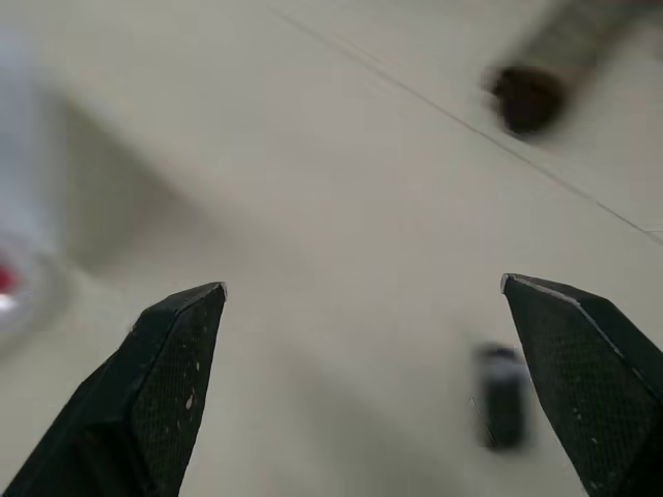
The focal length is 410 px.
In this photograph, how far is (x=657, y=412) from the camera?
0.055 m

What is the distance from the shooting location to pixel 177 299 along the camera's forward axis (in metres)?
0.083

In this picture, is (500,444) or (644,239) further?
(644,239)

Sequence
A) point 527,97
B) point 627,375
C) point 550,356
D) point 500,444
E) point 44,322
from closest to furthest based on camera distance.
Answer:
point 627,375, point 550,356, point 500,444, point 44,322, point 527,97

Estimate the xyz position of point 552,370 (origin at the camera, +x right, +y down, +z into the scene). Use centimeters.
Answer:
(4.5, 2.4, 8.0)

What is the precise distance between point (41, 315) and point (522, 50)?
0.284 meters

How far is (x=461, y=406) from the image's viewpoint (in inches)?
5.72

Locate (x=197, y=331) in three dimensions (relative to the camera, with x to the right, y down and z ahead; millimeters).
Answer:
(-26, 17, 82)

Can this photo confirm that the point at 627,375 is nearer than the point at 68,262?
Yes

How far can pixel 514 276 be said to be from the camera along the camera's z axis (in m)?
0.100

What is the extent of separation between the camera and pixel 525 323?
92 mm

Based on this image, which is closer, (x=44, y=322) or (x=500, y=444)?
(x=500, y=444)

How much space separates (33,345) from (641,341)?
20.9 centimetres

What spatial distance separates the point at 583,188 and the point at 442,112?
0.094 metres

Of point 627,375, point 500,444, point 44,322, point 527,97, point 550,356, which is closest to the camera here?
point 627,375

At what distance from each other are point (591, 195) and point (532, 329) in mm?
181

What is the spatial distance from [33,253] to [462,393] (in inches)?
7.97

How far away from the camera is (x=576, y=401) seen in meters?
0.072

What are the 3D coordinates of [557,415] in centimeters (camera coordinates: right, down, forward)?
(4.5, 3.2, 7.8)

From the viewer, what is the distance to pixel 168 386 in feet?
0.217

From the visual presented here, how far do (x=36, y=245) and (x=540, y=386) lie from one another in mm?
219

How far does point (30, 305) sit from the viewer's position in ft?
0.598

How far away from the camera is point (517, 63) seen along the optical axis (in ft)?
0.733
